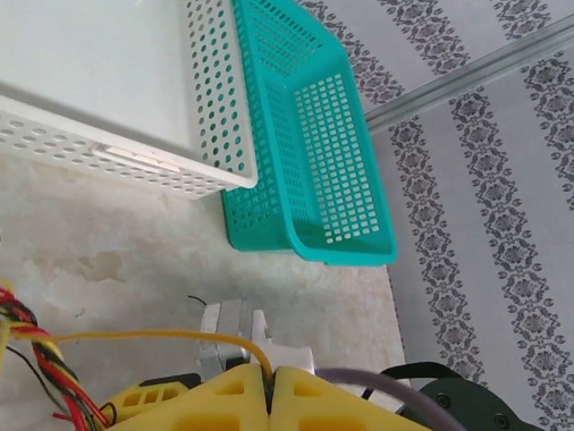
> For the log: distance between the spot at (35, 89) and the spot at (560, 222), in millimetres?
Roughly 785 millimetres.
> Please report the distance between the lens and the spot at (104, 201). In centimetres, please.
Roughly 38.5 centimetres.
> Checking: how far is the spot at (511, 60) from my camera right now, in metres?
Roughly 0.846 metres.
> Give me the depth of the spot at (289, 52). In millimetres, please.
Roughly 656 millimetres.
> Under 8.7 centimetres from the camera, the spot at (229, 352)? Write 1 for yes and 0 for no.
0
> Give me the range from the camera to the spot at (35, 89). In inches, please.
Roughly 14.2 inches.
